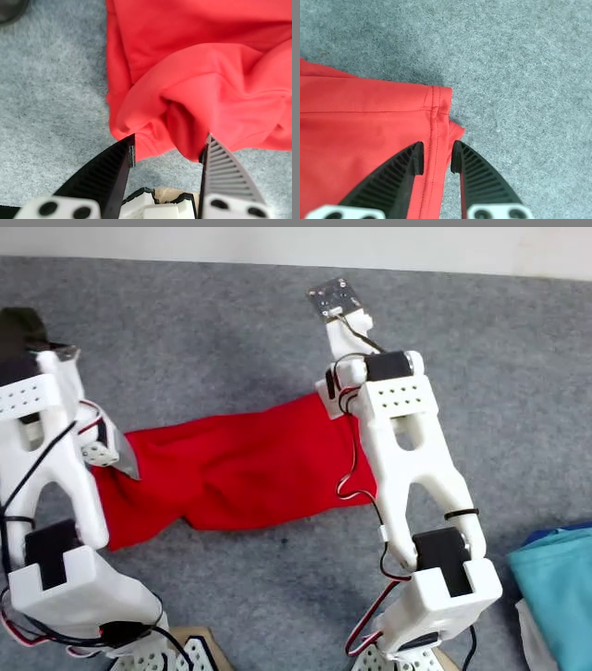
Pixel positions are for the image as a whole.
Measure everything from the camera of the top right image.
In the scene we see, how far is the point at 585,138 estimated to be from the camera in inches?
8.98

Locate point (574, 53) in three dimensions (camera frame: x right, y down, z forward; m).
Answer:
(0.137, -0.061, 0.227)

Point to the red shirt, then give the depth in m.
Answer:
[368, 119], 0.175 m

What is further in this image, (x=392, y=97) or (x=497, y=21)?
(x=497, y=21)

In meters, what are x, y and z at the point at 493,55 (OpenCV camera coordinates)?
(0.047, -0.058, 0.217)

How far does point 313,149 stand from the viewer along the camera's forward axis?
0.17 meters

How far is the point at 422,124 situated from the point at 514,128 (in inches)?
3.96

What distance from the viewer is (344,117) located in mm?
173

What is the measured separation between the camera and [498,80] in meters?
0.22

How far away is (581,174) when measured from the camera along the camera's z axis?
0.744 feet

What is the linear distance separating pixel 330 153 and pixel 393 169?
0.324ft

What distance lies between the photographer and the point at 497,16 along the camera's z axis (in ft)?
0.72

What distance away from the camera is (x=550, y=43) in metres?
0.22

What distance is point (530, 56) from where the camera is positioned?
0.727ft

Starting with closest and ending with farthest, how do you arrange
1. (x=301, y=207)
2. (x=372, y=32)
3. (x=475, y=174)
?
(x=475, y=174) < (x=301, y=207) < (x=372, y=32)

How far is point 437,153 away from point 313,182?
0.340 feet

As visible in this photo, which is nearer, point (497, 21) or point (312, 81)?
point (312, 81)

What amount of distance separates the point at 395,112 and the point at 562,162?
0.18 meters
